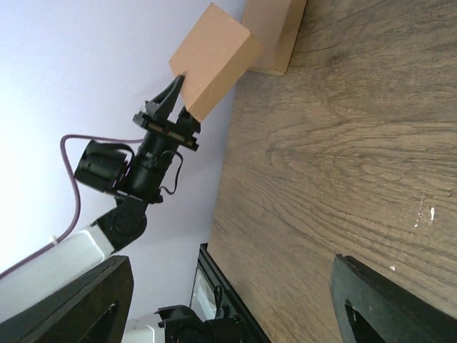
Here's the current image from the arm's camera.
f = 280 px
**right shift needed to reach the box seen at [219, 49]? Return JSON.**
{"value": false}

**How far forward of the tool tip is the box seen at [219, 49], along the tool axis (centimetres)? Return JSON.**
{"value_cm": 35.8}

